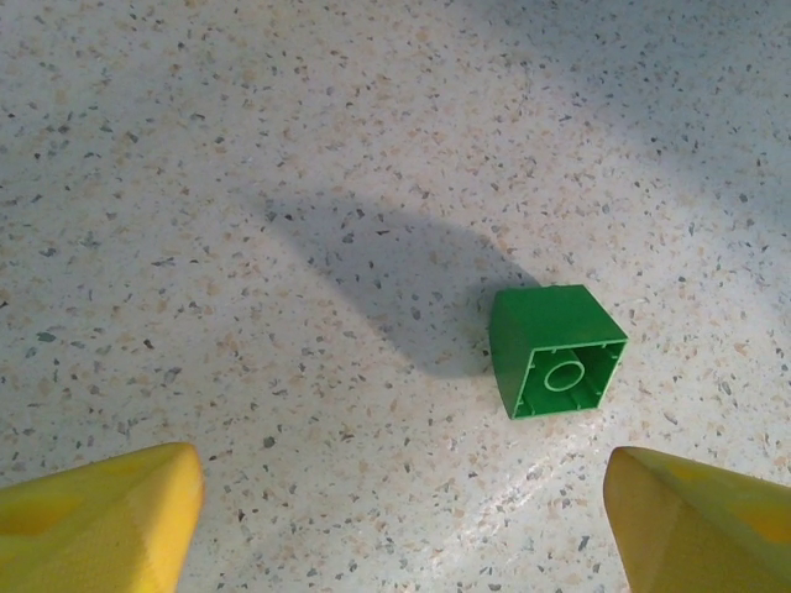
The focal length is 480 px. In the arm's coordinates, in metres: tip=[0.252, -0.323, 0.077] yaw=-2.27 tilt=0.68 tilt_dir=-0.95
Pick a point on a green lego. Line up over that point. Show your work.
Green lego: pixel (559, 346)
Where the gripper would land: (364, 436)
Gap right in the picture: about 0.052 m
Gap up in the picture: about 0.028 m
Picture right, in the arm's axes = (cos(yaw), sin(yaw)) = (cos(-2.27), sin(-2.27)) = (-0.644, -0.765)
Picture up, in the arm's axes = (-sin(yaw), cos(yaw)) = (0.765, -0.644)
Move = gap right * picture right + gap up * picture up = 0.052 * (-0.644, -0.765) + 0.028 * (0.765, -0.644) = (-0.012, -0.058) m
New position = tip + move = (0.252, -0.323) + (-0.012, -0.058) = (0.240, -0.381) m
Length of the move = sqrt((-0.012)^2 + (-0.058)^2) = 0.059 m
Lined up before moving (within 0.02 m)? 0.059 >= 0.02, so no
